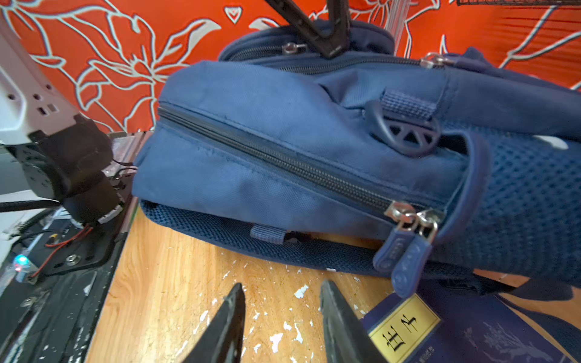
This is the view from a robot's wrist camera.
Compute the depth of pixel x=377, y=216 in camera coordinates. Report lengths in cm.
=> The distance from the camera to pixel x=377, y=216 is 11.3 centimetres.
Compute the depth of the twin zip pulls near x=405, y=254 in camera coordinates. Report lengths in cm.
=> The distance from the camera to the twin zip pulls near x=405, y=254 is 10.4 centimetres.
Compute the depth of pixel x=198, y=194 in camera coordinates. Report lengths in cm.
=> The distance from the camera to pixel x=198, y=194 is 14.0 centimetres.
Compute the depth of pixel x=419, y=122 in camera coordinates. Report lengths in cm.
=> The distance from the camera to pixel x=419, y=122 is 10.2 centimetres.
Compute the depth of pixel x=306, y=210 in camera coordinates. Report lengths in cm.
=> The distance from the camera to pixel x=306, y=210 is 12.5 centimetres.
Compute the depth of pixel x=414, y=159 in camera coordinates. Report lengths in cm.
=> The distance from the camera to pixel x=414, y=159 is 10.4 centimetres.
